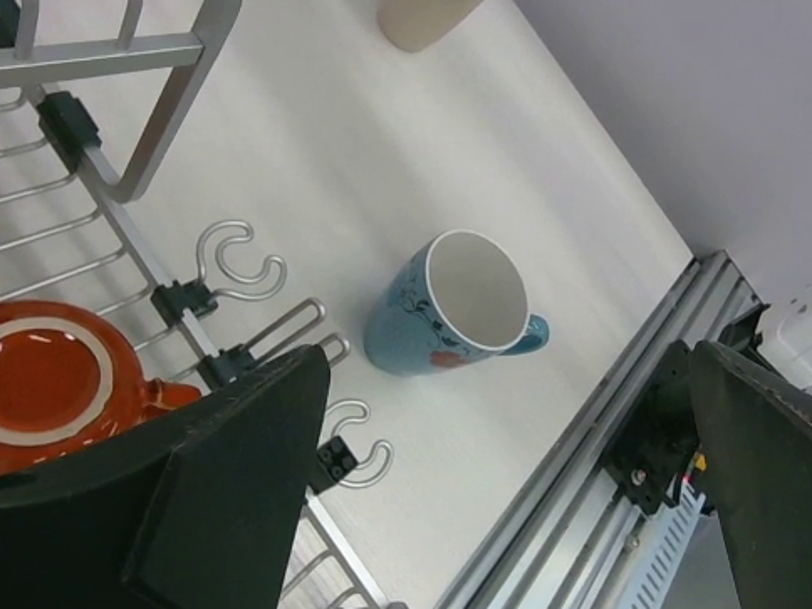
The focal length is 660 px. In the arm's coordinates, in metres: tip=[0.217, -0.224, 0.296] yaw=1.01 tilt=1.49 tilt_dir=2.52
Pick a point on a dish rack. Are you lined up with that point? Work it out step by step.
Dish rack: pixel (54, 203)
Where the gripper would land if lowered straight down: (182, 554)
Offset right in the picture ≈ -0.119 m
Offset up in the picture ≈ 0.171 m
Picture right, in the arm's axes = (cos(yaw), sin(yaw)) = (cos(1.01), sin(1.01)) = (0.532, 0.847)
Picture up, in the arm's axes = (-sin(yaw), cos(yaw)) = (-0.847, 0.532)
Move = offset right · picture right + offset up · picture up = -0.119 · (0.532, 0.847) + 0.171 · (-0.847, 0.532) = (-0.208, -0.010) m
New position = tip + move = (0.217, -0.224) + (-0.208, -0.010) = (0.009, -0.234) m
Length of the move = √((-0.208)² + (-0.010)²) = 0.208 m
Lined up (within 0.02 m)? 0.208 ≥ 0.02, so no
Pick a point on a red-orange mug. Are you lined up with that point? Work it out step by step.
Red-orange mug: pixel (51, 383)
Where the gripper would land if lowered straight down: (182, 554)
Offset right in the picture ≈ -0.084 m
Offset up in the picture ≈ 0.034 m
Picture right, in the arm's axes = (cos(yaw), sin(yaw)) = (cos(1.01), sin(1.01)) = (0.532, 0.847)
Picture up, in the arm's axes = (-sin(yaw), cos(yaw)) = (-0.847, 0.532)
Move = offset right · picture right + offset up · picture up = -0.084 · (0.532, 0.847) + 0.034 · (-0.847, 0.532) = (-0.073, -0.053) m
New position = tip + move = (0.217, -0.224) + (-0.073, -0.053) = (0.144, -0.277) m
Length of the move = √((-0.073)² + (-0.053)²) = 0.090 m
Lined up (within 0.02 m)? 0.090 ≥ 0.02, so no
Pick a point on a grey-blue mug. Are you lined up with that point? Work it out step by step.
Grey-blue mug: pixel (480, 307)
Where the gripper would land if lowered straight down: (182, 554)
Offset right in the picture ≈ 0.132 m
Offset up in the picture ≈ 0.163 m
Picture right, in the arm's axes = (cos(yaw), sin(yaw)) = (cos(1.01), sin(1.01)) = (0.532, 0.847)
Picture up, in the arm's axes = (-sin(yaw), cos(yaw)) = (-0.847, 0.532)
Move = offset right · picture right + offset up · picture up = 0.132 · (0.532, 0.847) + 0.163 · (-0.847, 0.532) = (-0.068, 0.199) m
New position = tip + move = (0.217, -0.224) + (-0.068, 0.199) = (0.149, -0.025) m
Length of the move = √((-0.068)² + 0.199²) = 0.210 m
Lined up (within 0.02 m)? 0.210 ≥ 0.02, so no
